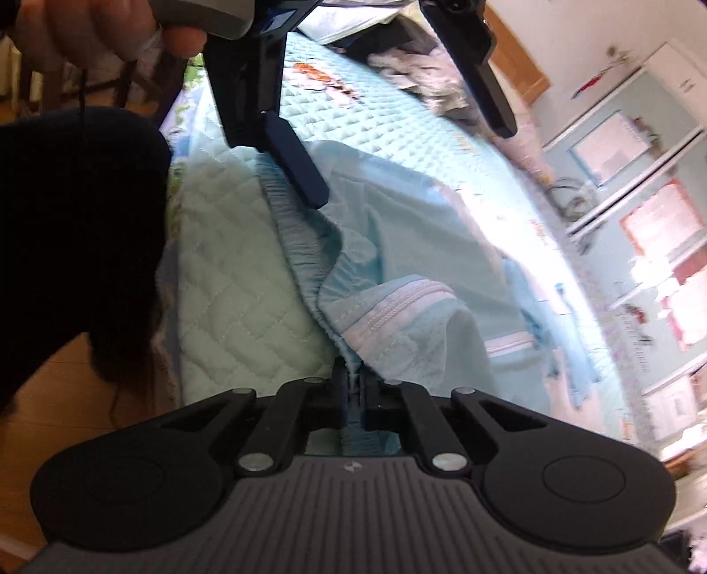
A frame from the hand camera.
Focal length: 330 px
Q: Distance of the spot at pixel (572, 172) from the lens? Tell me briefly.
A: Looks like 203.5 cm.
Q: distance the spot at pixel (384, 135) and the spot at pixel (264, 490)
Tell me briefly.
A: Around 49.7 cm, point to point.
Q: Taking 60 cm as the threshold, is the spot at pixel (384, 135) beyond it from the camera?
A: no
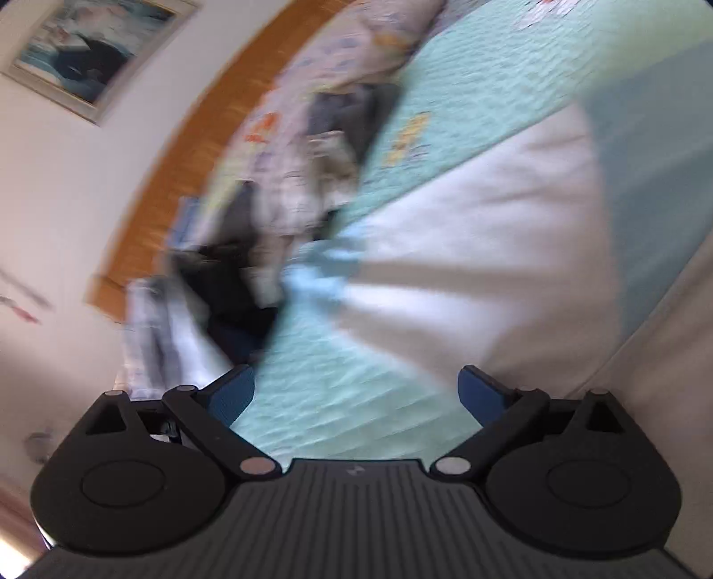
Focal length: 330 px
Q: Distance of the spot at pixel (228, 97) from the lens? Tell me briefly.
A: Looks like 103.1 cm.
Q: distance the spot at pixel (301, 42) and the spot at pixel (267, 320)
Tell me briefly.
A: Around 125.0 cm, point to point.
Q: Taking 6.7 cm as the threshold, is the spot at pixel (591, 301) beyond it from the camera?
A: yes
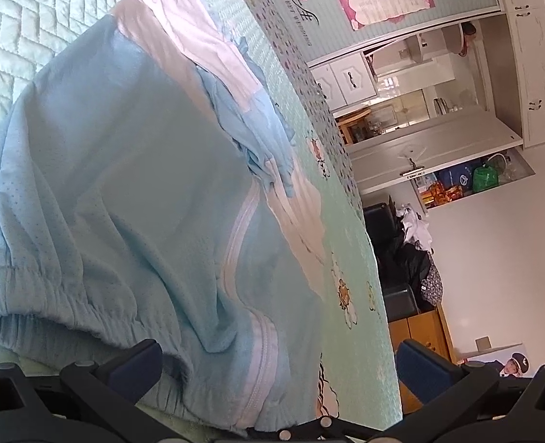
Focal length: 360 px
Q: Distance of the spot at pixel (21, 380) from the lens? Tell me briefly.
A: Looks like 7.0 cm.
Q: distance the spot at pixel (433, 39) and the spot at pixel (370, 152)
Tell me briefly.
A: Around 125.2 cm, point to point.
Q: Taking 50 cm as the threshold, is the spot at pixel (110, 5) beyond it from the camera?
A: no
